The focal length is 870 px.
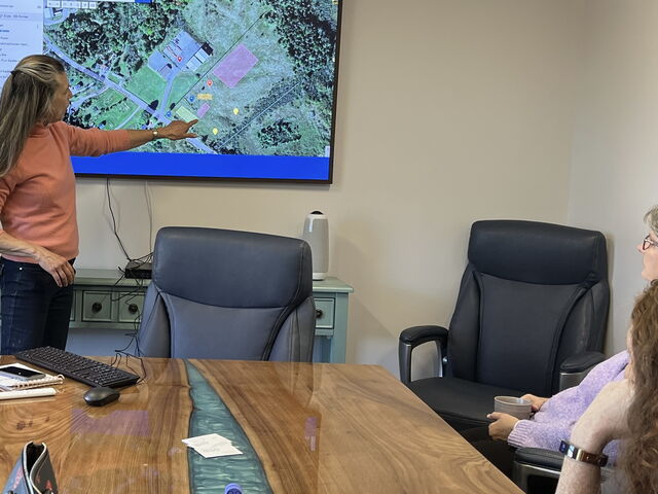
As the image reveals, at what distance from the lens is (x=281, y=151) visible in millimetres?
3952

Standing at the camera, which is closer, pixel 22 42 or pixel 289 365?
pixel 289 365

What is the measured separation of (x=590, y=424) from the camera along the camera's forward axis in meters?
1.50

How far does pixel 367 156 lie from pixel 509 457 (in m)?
1.76

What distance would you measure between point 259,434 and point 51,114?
5.65 ft

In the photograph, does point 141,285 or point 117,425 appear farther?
point 141,285

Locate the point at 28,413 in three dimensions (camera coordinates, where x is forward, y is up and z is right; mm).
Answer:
(1915, -364, -659)

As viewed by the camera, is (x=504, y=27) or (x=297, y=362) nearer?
(x=297, y=362)

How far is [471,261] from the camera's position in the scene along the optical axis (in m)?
3.89

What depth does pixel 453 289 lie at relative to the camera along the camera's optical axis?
13.7ft

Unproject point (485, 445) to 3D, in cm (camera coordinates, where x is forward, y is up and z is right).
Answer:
(279, -64, 51)

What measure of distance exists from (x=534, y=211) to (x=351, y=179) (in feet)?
2.98

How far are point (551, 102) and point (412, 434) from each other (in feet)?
8.65

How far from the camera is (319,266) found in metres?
3.84

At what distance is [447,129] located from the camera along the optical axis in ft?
13.4

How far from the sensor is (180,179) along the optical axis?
3.93 metres

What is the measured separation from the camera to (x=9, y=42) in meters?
3.74

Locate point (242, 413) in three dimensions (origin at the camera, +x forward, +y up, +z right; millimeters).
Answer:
(1992, -380, -199)

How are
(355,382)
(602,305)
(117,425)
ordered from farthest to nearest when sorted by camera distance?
(602,305) → (355,382) → (117,425)

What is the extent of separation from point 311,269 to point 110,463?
125 cm

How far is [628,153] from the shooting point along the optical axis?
11.8 ft

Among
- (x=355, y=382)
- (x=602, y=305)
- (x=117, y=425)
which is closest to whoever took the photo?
(x=117, y=425)

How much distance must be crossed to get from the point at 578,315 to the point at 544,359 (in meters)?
0.24
